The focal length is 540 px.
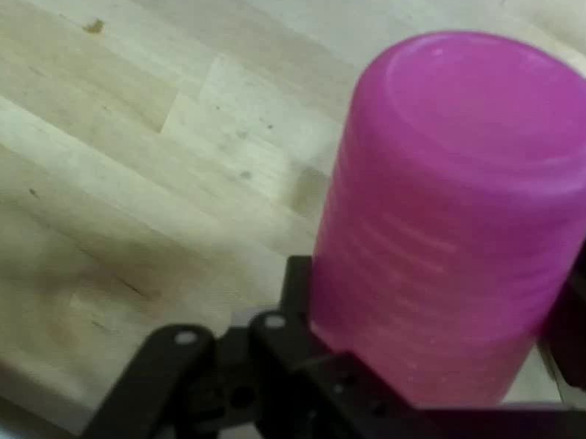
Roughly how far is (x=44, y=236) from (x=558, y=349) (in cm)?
24.8

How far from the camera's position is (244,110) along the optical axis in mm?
238

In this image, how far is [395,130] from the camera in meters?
0.114

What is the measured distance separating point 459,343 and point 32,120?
0.223 metres

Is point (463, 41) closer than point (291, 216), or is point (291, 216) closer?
point (463, 41)

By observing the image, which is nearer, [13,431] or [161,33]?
[161,33]

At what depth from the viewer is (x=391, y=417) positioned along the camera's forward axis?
83 mm

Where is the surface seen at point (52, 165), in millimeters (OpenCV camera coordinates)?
(-116, -26, 270)

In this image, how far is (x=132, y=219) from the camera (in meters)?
0.273

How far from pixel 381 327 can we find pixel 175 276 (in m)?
0.170

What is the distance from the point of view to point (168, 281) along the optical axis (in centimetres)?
28.4

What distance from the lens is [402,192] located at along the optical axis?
114 mm

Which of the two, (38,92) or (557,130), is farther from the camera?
(38,92)

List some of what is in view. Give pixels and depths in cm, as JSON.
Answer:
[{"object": "pink cup", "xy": [466, 216], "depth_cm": 11.0}]

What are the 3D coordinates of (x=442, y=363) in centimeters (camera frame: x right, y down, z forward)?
(3.7, 3.6, 13.4)

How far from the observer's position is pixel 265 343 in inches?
4.44

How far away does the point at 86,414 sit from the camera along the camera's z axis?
1.111ft

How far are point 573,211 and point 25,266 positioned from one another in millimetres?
277
